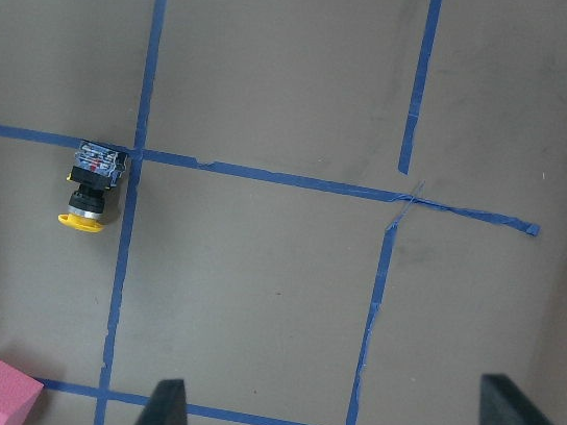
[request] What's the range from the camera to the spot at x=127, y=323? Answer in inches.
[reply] 18.1 in
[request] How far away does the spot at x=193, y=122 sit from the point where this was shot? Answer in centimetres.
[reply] 44.5 cm
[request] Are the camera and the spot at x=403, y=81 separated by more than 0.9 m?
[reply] No
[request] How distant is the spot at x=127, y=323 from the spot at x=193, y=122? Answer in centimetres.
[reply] 19.9 cm
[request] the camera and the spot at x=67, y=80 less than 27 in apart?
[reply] Yes
